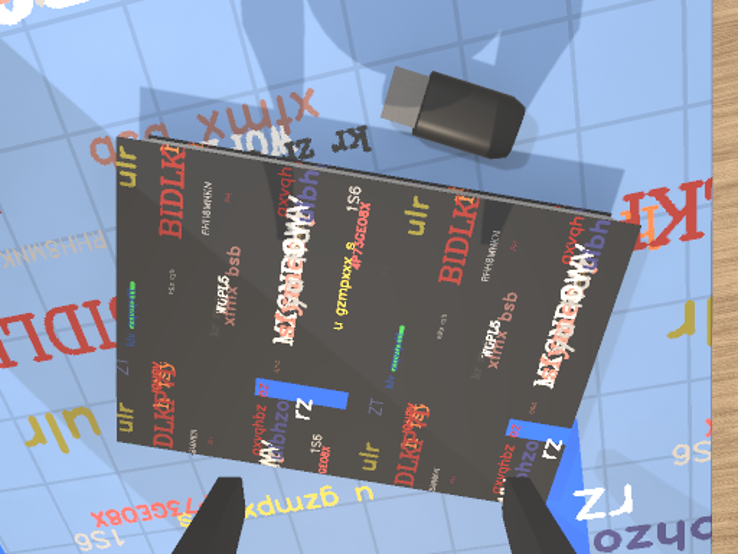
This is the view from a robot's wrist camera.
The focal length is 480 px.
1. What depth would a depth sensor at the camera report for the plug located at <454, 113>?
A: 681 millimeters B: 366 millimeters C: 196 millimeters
C
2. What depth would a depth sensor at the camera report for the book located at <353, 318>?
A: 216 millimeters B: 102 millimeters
A
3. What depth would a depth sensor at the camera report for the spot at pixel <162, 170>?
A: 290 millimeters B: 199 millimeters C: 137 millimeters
B
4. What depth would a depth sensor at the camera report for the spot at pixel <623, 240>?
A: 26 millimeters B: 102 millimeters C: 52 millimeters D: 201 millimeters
D
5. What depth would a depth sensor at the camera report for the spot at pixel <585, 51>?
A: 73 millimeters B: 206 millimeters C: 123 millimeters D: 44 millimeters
B
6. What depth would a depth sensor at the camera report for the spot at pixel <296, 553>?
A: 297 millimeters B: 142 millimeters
A
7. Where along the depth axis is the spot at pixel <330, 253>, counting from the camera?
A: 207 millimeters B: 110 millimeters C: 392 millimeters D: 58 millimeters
A
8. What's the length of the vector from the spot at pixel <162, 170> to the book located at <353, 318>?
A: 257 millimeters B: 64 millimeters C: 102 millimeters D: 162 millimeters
C
